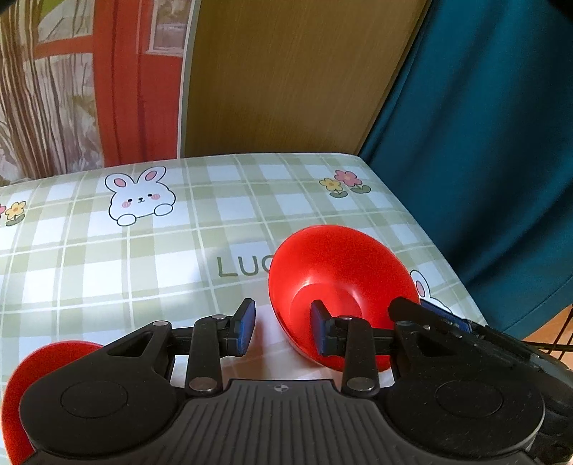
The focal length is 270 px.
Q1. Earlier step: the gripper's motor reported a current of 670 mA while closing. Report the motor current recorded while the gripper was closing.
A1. The gripper's motor reported a current of 670 mA while closing.

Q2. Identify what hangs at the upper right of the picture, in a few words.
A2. A dark teal curtain

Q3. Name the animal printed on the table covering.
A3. A white rabbit

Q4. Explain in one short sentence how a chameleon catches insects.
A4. A chameleon catches insects by shooting out its long, sticky tongue.

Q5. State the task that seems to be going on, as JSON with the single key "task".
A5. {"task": "handling red cups on a table with a gripper"}

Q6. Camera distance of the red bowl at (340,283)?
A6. It's about 0.205 metres away.

